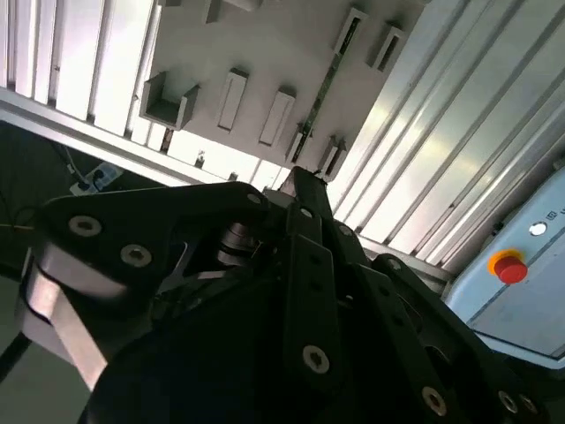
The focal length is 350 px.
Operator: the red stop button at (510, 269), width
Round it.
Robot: 3 cm, roughly.
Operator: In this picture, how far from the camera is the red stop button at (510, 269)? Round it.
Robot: Approximately 37 cm.
